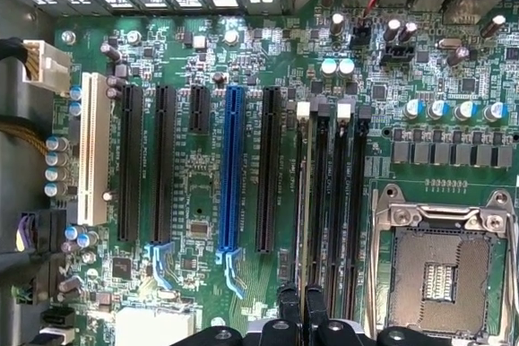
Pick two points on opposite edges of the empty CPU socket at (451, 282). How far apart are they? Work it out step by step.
Physical size ≈ 4.8 cm
Edge pixels: (393, 277), (485, 286)
Apparent size = sqrt((485 - 393)^2 + (286 - 277)^2) = 92 px
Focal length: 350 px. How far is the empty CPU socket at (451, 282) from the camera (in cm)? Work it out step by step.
Depth = focal length * physical size / apparent size = 350 * 4.8 / 92 = 18.3 cm
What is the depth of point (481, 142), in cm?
18.5
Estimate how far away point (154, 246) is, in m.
0.197
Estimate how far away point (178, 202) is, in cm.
20.7
